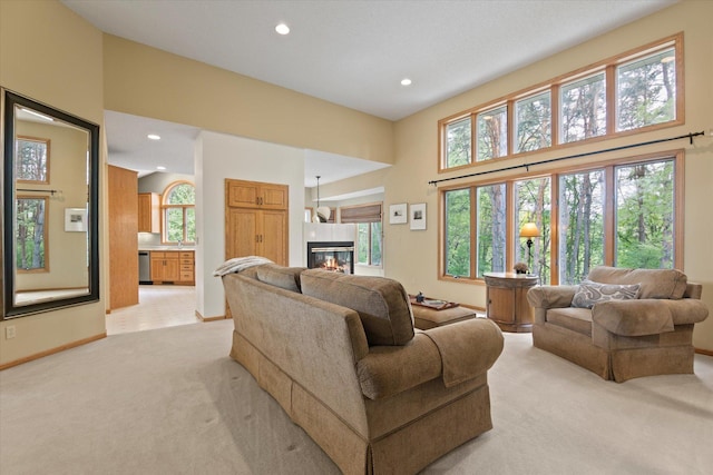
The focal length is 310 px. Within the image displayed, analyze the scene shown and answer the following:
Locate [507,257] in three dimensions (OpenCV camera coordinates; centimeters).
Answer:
(228, 30, 475)

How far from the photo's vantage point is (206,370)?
2.69 m

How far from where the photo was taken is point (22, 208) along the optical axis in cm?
299

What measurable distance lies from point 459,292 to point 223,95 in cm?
469

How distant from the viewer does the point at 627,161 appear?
3.53m

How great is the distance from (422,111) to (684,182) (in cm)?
385

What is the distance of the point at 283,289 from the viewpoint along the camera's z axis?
6.24 feet

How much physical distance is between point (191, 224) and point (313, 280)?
8.16 metres

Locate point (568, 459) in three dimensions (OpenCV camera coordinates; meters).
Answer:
(1.08, 1.13, 1.59)

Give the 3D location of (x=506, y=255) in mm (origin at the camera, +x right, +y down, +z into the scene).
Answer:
(2275, 271, 4762)

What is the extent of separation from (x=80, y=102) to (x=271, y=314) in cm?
345

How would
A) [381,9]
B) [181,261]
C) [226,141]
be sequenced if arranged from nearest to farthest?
[381,9]
[226,141]
[181,261]

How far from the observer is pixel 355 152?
5.93 m

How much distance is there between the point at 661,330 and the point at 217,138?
519cm

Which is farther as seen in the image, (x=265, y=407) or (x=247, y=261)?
(x=247, y=261)

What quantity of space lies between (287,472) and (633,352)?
8.86 ft

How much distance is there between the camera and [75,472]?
1.52 metres

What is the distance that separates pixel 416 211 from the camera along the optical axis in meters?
5.99

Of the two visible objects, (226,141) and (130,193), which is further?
(130,193)

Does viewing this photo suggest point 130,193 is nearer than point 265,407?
No

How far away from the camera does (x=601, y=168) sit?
148 inches

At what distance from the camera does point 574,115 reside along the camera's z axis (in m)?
4.03

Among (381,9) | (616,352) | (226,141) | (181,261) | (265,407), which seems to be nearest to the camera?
(265,407)
